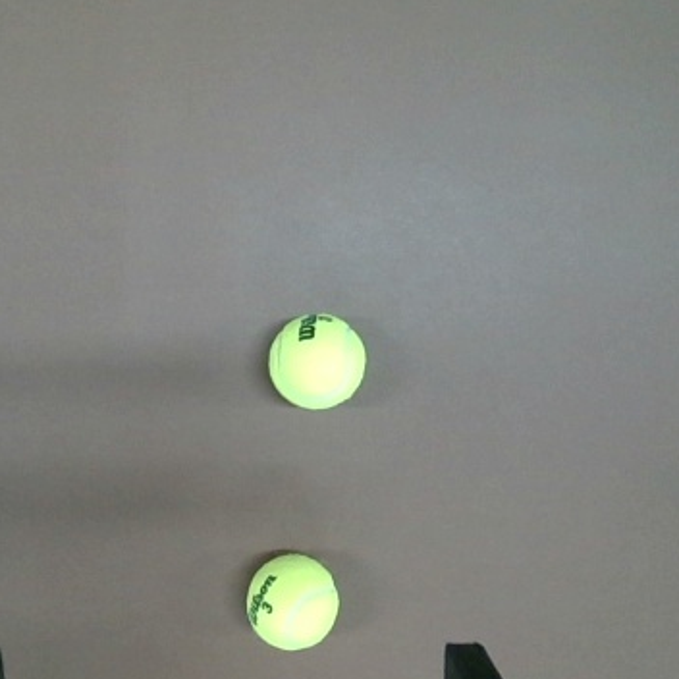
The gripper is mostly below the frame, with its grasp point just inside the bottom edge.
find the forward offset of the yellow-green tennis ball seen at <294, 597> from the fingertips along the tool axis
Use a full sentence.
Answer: The approach depth from the fingertips to the yellow-green tennis ball seen at <294, 597> is about 348mm.
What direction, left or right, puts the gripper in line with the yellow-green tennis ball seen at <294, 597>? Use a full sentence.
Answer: For alignment with the yellow-green tennis ball seen at <294, 597>, the direction of travel is right.
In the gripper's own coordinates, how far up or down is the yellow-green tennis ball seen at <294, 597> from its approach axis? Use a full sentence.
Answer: The TCP, moving up or down in the gripper's own frame to center on the yellow-green tennis ball seen at <294, 597>, needs to go 129mm down.
